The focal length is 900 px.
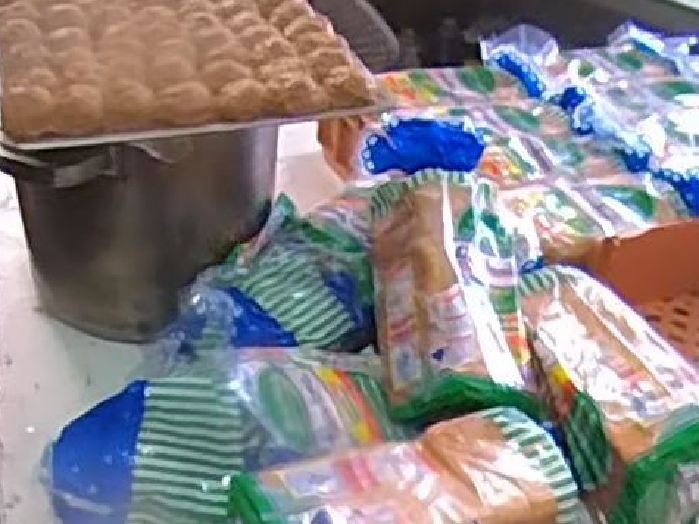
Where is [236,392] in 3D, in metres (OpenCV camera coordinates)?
(-0.092, 0.106, 0.723)

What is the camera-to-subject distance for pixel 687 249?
107.1 cm

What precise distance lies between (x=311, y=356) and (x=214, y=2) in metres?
0.402

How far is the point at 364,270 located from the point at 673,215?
397 millimetres

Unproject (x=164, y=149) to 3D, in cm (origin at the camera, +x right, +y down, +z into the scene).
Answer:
(-16.8, -10.1, 80.8)

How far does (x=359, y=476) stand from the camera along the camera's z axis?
2.288ft

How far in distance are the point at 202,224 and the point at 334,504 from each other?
1.154ft

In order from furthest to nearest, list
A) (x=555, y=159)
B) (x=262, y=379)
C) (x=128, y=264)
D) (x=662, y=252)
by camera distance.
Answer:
(x=555, y=159) > (x=662, y=252) > (x=128, y=264) > (x=262, y=379)

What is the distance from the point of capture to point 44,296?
95.9 centimetres

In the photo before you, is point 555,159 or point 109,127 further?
point 555,159

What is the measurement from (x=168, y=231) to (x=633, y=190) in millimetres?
574

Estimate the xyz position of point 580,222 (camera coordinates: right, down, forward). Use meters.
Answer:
(0.265, -0.044, 1.068)

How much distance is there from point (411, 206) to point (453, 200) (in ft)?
0.140

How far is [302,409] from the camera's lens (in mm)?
771

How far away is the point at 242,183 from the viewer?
86.2 cm

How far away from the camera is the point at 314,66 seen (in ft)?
2.697

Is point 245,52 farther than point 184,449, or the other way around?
point 245,52

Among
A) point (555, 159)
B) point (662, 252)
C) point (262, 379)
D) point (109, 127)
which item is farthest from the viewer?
point (555, 159)

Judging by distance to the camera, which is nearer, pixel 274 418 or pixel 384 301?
pixel 274 418

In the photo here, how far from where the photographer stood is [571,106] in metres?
1.273

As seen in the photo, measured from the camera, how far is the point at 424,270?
0.892 meters

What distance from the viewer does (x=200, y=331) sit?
85.5cm

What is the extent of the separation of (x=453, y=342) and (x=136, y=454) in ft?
0.990
